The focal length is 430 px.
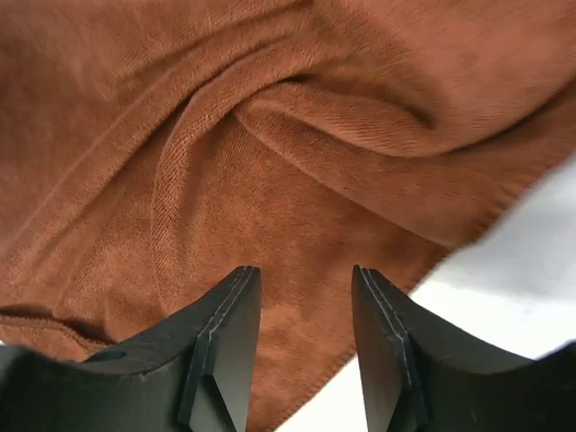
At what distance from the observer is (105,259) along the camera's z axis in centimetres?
23.9

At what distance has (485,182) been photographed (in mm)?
156

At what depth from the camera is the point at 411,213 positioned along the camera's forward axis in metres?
0.17

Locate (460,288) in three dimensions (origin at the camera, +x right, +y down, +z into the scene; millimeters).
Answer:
(72, 30, 177)

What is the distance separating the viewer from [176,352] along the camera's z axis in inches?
2.89

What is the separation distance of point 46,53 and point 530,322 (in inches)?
9.78

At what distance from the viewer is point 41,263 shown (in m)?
0.26

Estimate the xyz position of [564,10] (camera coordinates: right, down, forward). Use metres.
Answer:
(0.089, -0.066, 0.133)

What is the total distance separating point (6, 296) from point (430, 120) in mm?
272

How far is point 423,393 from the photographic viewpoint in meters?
0.06

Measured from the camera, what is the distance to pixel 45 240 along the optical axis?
0.812 feet

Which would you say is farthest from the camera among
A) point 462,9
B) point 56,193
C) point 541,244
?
point 56,193

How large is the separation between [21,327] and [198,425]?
25.1cm

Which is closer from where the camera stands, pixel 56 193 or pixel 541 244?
pixel 541 244

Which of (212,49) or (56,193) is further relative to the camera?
(56,193)

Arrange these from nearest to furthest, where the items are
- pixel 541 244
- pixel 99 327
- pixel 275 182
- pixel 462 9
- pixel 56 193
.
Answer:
pixel 462 9 → pixel 541 244 → pixel 275 182 → pixel 56 193 → pixel 99 327

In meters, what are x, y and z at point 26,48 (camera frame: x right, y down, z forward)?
(-0.126, -0.081, 0.211)

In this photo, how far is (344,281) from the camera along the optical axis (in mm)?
193

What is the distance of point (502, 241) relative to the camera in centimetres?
16.5

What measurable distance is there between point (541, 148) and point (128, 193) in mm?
184

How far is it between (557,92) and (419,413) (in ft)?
0.42
